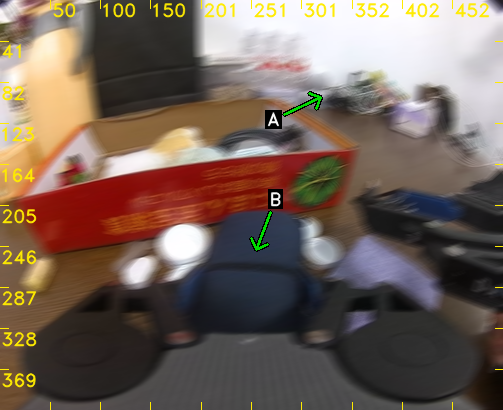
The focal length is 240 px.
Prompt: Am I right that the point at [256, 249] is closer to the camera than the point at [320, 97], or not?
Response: Yes.

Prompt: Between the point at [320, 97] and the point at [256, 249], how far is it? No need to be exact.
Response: 66cm.

